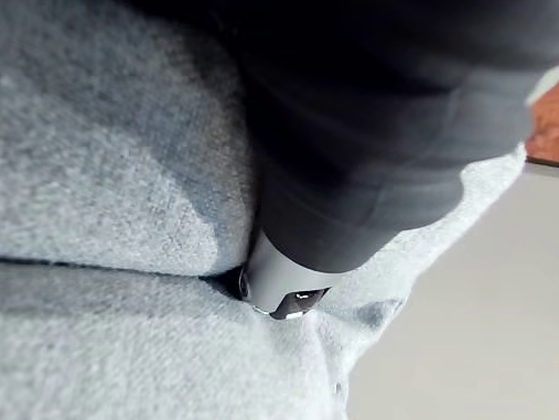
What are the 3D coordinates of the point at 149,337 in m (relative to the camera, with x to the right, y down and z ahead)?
(-0.027, 0.027, 0.068)

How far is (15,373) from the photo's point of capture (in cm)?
5.9

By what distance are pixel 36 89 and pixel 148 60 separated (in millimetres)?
21

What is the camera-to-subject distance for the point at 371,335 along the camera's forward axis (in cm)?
13.3

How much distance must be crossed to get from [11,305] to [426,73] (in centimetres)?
8.4

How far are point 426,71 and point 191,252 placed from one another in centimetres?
5.4

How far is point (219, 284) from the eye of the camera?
8.7 centimetres

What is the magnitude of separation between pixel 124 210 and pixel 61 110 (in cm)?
2.2

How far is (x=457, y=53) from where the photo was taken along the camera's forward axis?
4.8cm

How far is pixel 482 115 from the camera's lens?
56 mm

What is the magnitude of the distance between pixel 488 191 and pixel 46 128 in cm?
10.6

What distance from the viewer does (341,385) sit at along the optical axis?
118mm

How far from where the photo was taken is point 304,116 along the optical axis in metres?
0.064

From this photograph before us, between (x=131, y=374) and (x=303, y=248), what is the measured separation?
0.045 metres

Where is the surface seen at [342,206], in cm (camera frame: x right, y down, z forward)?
(1.3, -0.1, 7.0)

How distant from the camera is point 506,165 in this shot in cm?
9.0

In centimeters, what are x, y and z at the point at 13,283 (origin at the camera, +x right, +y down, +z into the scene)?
(-5.3, 1.5, 6.4)

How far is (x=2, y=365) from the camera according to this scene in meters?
0.058
